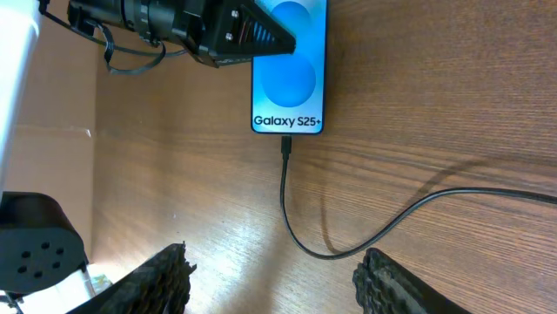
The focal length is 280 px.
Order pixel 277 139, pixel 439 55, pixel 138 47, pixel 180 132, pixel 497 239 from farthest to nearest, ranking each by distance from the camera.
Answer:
1. pixel 138 47
2. pixel 180 132
3. pixel 277 139
4. pixel 439 55
5. pixel 497 239

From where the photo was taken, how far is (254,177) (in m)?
0.379

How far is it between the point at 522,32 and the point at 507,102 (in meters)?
0.049

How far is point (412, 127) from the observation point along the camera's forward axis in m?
0.248

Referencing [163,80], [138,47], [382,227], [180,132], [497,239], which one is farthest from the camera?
[138,47]

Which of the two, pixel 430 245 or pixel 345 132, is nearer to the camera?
pixel 430 245

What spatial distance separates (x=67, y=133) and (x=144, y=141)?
13.06 inches

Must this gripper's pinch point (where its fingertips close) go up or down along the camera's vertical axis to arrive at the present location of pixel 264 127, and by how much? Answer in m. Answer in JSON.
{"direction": "up", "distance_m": 0.064}

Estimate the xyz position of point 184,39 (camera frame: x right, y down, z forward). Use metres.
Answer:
(-0.079, -0.100, 0.243)

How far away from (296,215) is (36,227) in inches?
9.61

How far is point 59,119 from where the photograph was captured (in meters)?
0.749

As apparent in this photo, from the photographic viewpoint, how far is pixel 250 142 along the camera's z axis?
15.15 inches

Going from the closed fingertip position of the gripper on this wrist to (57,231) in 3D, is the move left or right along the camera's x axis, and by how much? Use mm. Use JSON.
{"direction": "left", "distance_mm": 188}

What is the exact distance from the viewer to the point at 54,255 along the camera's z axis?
0.243 m

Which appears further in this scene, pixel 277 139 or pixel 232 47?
pixel 277 139

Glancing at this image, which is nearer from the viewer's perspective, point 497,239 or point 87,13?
point 497,239

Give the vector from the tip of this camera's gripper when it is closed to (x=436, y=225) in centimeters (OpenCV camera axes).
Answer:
(13.5, 2.3, 14.1)

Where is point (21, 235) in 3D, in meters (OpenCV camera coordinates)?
(-0.203, 0.063, 0.223)

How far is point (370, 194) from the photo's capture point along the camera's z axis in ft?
0.896

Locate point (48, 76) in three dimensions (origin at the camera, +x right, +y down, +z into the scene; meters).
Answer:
(-0.586, -0.205, 0.720)

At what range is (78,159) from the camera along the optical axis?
79.4 cm

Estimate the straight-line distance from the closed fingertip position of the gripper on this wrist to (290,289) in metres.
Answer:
0.273

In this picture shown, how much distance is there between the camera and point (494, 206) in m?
0.209

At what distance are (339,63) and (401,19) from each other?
68 millimetres

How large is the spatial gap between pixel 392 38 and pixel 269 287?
31.6cm

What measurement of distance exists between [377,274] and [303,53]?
0.788ft

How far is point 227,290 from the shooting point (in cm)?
41.6
